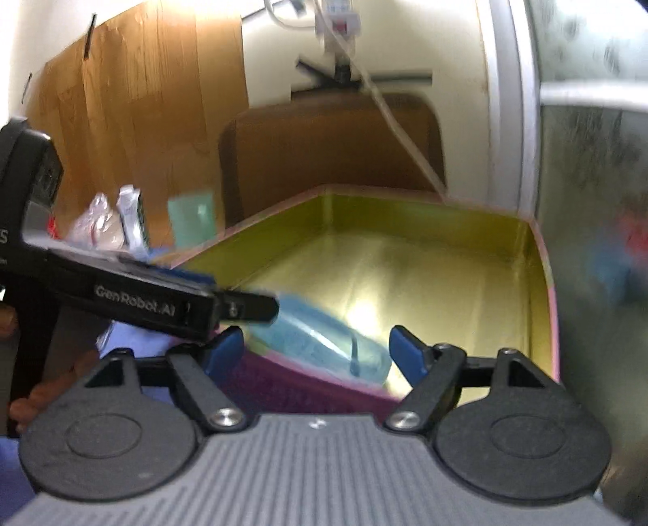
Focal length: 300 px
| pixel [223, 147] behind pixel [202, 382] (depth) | 450 millimeters |
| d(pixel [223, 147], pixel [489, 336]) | 517 millimeters |
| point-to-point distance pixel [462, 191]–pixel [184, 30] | 616 millimeters |
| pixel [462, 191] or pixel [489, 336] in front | Pixel [489, 336] |
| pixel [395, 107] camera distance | 427 millimeters |
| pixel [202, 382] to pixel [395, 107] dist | 476 millimeters |
